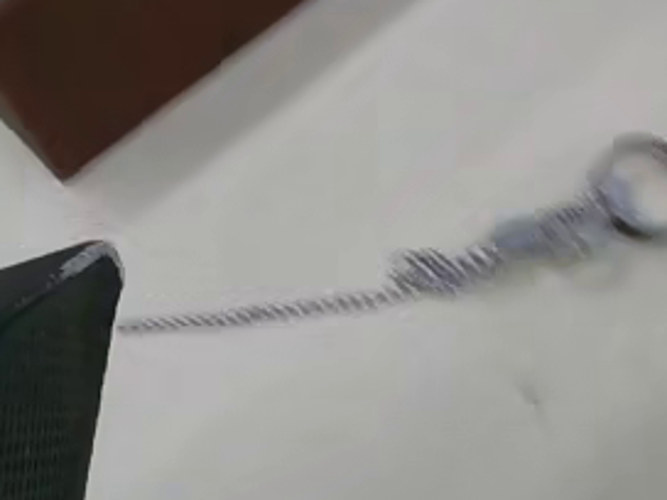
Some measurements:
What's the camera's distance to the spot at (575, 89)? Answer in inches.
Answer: Roughly 8.4 in from the viewpoint.
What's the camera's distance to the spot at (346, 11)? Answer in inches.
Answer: Roughly 9.4 in from the viewpoint.
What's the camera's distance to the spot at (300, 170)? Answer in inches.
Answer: Roughly 8.5 in from the viewpoint.
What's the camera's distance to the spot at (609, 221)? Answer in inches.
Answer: Roughly 7.4 in from the viewpoint.
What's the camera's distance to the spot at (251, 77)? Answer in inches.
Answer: Roughly 9.2 in from the viewpoint.
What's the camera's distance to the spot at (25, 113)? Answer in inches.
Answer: Roughly 8.2 in from the viewpoint.
